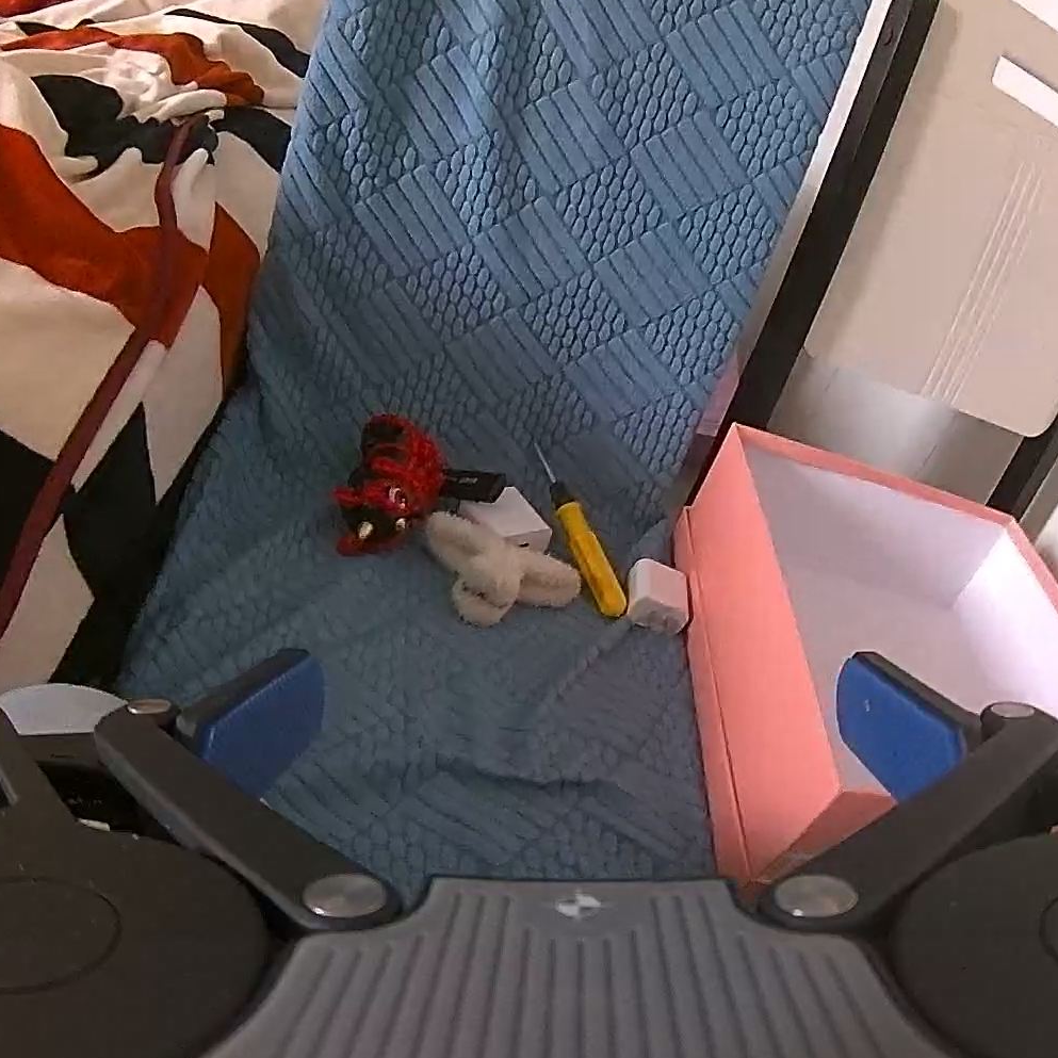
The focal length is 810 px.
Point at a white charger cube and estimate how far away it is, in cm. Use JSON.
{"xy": [657, 590], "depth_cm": 59.1}
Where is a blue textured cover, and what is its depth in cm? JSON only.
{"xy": [592, 22], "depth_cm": 49.5}
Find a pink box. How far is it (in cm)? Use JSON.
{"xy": [811, 556], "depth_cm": 71.7}
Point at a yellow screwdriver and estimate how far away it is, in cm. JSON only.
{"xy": [598, 575], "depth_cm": 59.5}
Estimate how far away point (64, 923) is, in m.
0.048
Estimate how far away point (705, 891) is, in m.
0.061
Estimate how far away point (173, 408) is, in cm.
46.3
